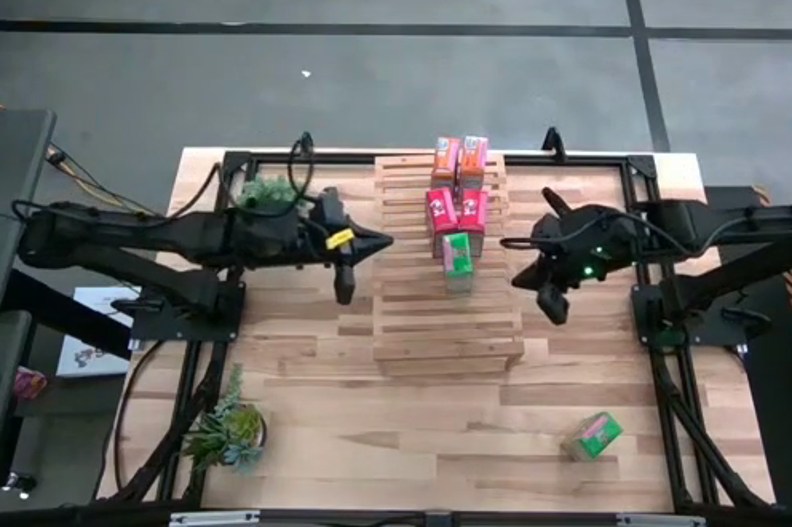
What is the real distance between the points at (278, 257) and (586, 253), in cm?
42.4
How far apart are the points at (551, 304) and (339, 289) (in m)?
0.29
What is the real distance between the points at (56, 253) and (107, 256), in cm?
9.5
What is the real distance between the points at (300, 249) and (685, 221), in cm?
50.4
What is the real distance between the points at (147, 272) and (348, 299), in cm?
37.2
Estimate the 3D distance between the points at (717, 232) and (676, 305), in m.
0.30
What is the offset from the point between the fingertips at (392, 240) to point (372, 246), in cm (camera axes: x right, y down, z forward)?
-2.7, 1.0, -2.6
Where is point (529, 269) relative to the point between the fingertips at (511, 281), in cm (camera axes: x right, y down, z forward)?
2.3, -2.2, -2.5
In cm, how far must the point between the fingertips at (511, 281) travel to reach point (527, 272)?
4.0
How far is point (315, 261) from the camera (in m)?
0.73
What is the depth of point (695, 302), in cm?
87.7
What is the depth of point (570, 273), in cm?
71.9
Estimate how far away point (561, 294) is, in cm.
69.9
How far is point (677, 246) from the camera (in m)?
0.63
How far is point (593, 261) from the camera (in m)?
0.69
